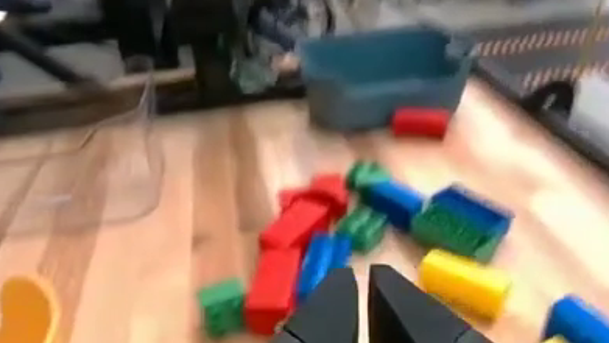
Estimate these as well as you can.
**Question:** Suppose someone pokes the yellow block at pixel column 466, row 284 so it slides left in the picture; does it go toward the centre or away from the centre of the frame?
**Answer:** toward the centre

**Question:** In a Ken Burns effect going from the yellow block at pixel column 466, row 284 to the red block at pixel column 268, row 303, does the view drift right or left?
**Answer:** left

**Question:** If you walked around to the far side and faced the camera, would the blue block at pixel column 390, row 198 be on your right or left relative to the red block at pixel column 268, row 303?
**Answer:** left

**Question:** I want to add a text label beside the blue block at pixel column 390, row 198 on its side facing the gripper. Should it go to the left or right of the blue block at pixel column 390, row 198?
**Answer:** left

